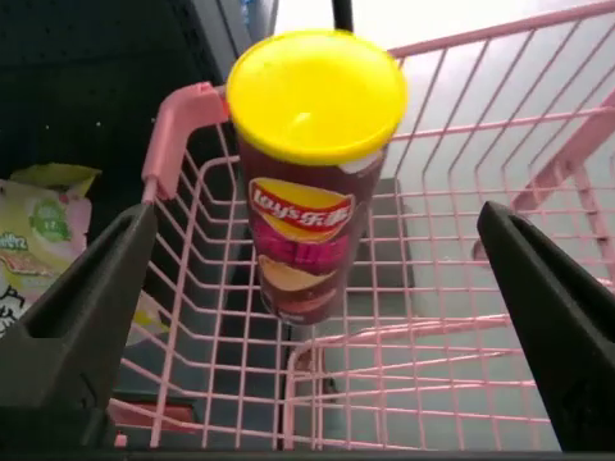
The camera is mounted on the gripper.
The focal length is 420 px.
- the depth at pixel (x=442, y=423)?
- ~81.6 centimetres
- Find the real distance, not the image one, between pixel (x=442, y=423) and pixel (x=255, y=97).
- ~82.2 centimetres
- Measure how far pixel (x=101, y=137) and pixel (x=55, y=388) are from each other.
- ~49.7 centimetres
